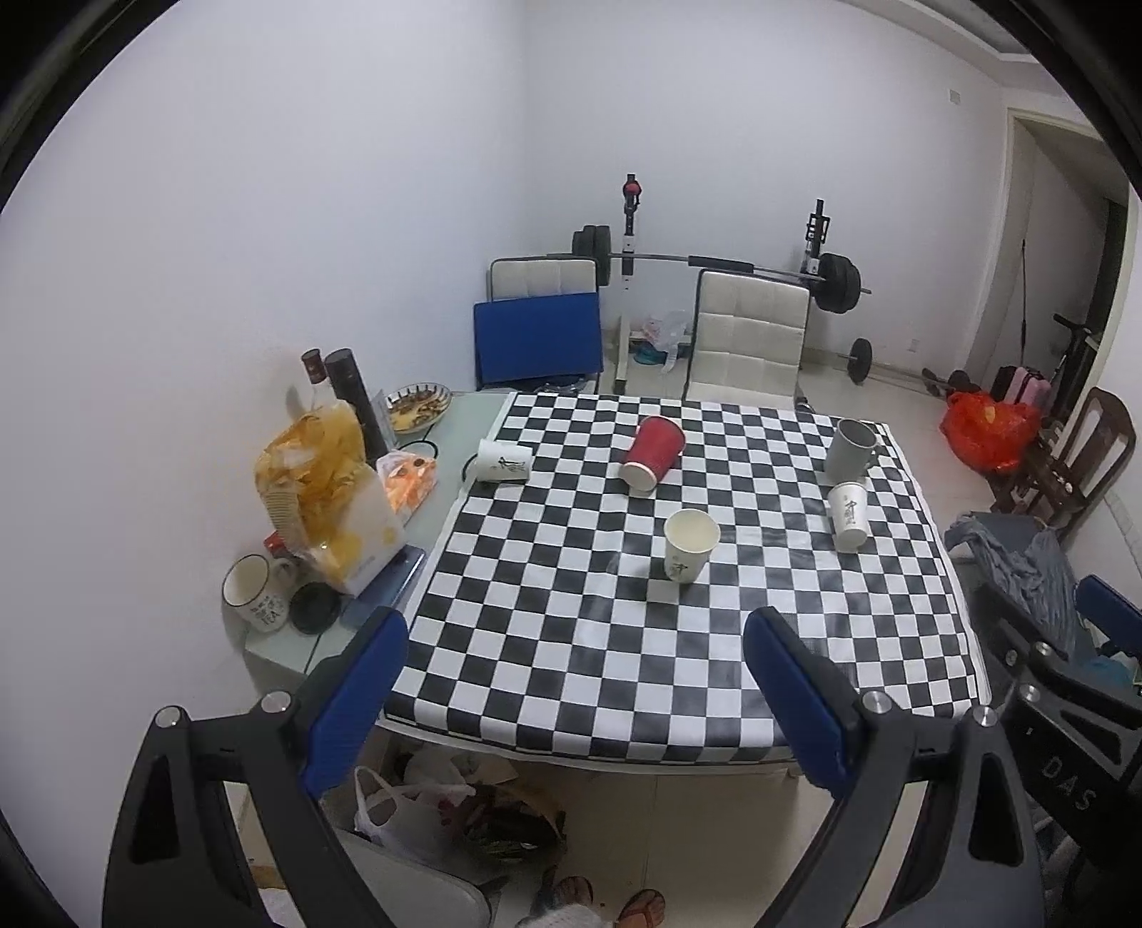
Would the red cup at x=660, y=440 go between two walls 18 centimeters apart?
Yes

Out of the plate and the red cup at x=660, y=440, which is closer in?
red cup

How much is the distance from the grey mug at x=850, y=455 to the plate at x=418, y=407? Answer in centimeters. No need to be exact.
87

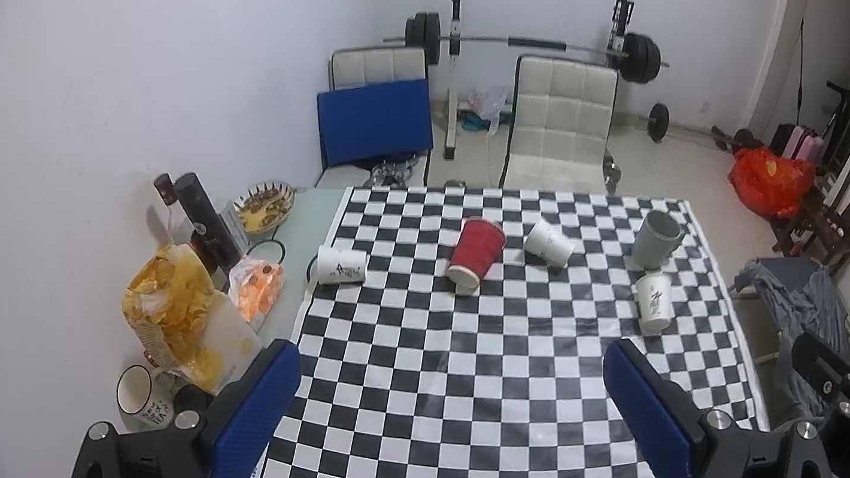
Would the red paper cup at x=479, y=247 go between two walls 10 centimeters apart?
Yes

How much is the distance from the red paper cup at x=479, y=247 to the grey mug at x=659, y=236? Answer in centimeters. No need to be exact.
36

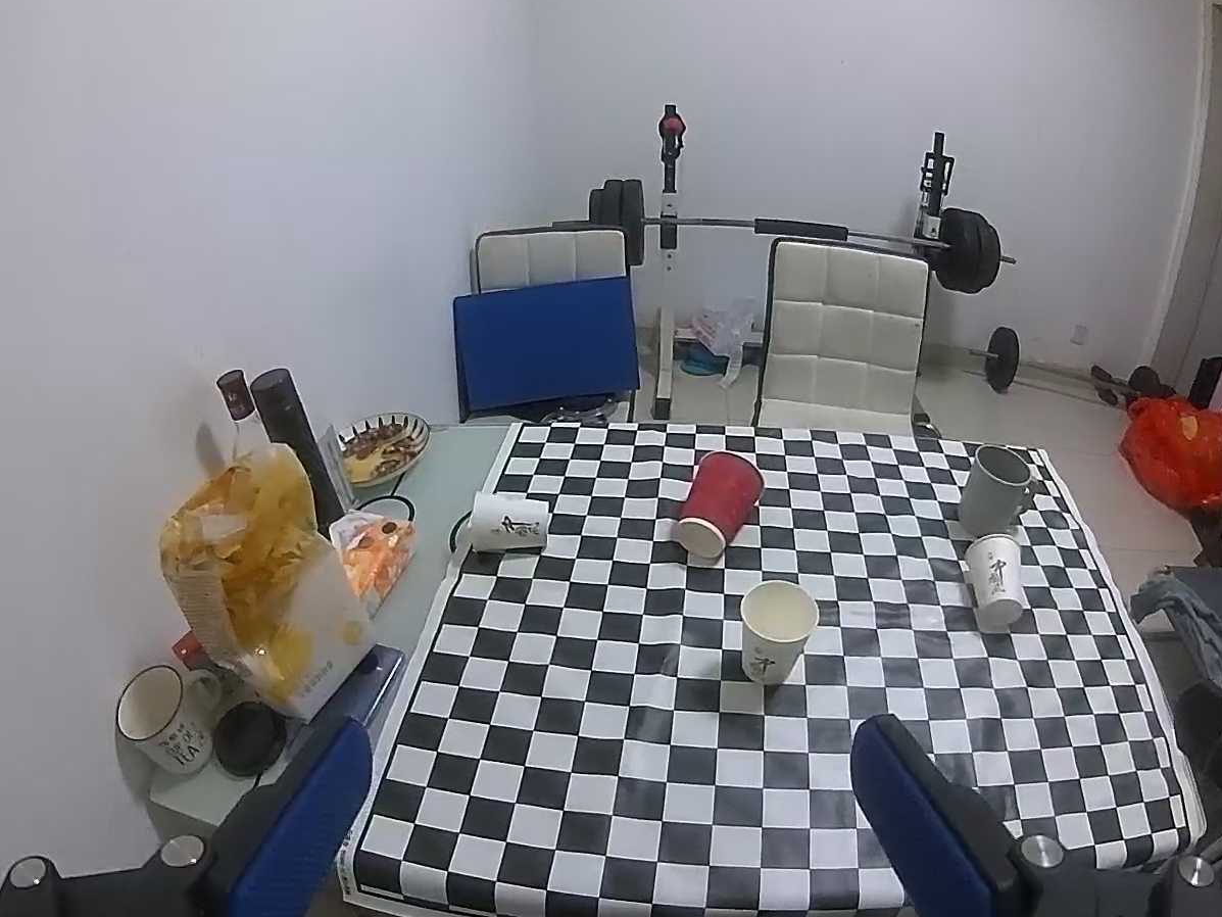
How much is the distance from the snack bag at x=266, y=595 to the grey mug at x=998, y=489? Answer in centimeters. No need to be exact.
83

